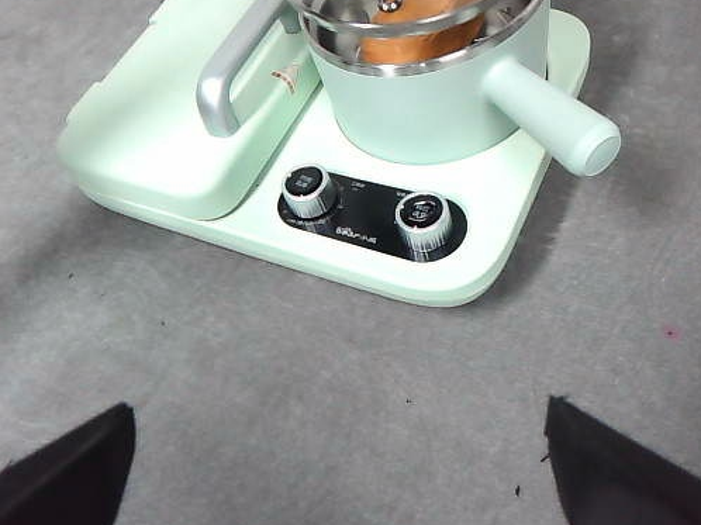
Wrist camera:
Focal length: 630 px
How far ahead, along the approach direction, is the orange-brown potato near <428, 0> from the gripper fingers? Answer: ~312 mm
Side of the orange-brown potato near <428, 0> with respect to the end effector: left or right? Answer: Right
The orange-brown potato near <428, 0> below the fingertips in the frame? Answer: No
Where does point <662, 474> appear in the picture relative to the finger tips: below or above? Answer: Below
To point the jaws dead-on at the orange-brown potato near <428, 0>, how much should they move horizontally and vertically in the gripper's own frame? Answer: Right: 54 mm, up: 85 mm
